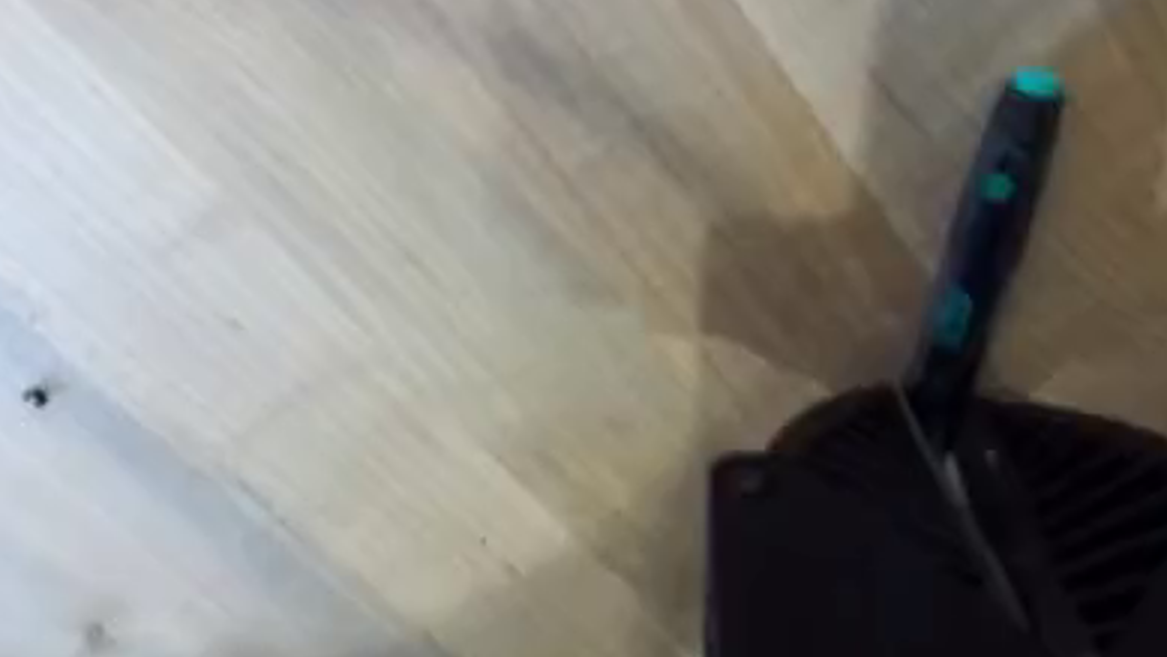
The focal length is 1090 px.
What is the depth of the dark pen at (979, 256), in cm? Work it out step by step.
Actual size ~ 1.2 cm
Edges: (946, 245), (1014, 268)
Size in the image = sqrt((1014 - 946)**2 + (268 - 245)**2) = 72 px
Distance from the camera = focal length * actual size / size in the image = 1090 * 1.2 / 72 = 18.2 cm
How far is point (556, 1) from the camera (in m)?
0.172
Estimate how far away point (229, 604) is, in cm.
24.3
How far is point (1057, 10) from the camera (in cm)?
17.0
